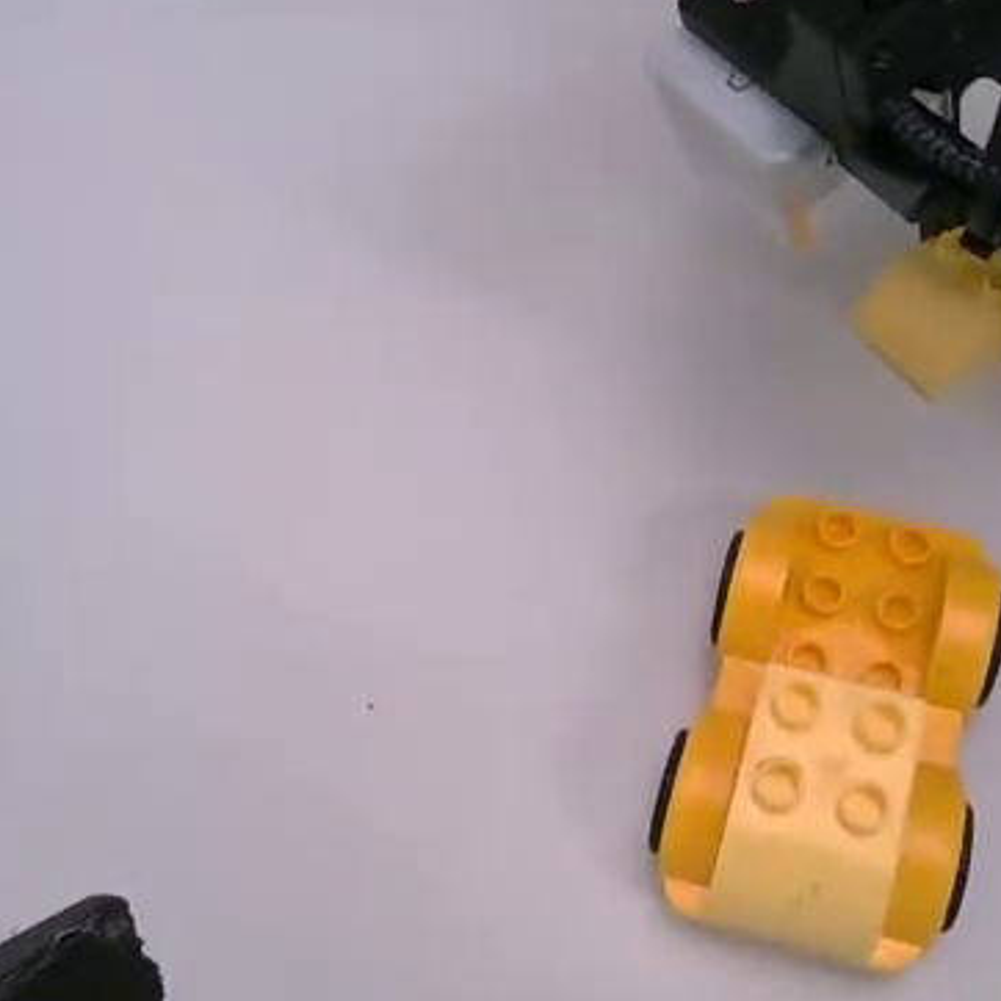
> From the image, estimate how long the pale yellow block at pixel (825, 775) really is.
1.9 inches
> What's the actual width across the pale yellow block at pixel (825, 775)?
1.2 inches
> Find the distance between the pale yellow block at pixel (825, 775) and the camera.
7.8 inches
